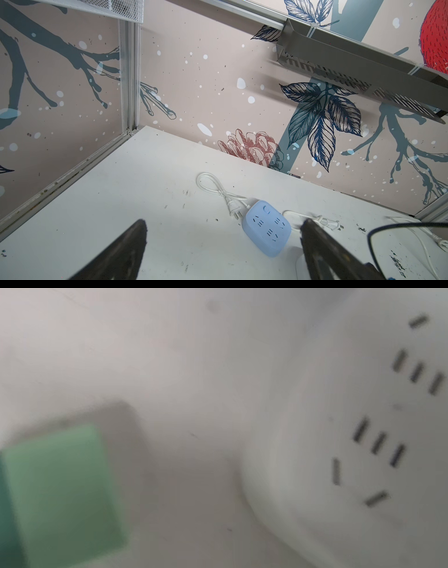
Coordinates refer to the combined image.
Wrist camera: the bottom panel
What is the distance between the camera and point (x=400, y=566)?
=> 0.137 m
How far does point (x=443, y=408) lie from the point of view of this shot?
=> 0.146 m
What is the Euclidean distance between the plug near (x=53, y=506) and point (x=251, y=565)?
=> 0.078 m
How far does the plug near (x=53, y=506) lie from the point of view of this shot?
=> 0.109 m
With point (x=277, y=449) as zero, what's the depth of point (x=251, y=565)?
=> 0.022 m
what depth is point (x=163, y=378) at
=> 0.153 m
distance camera point (x=284, y=341)
=> 0.169 m
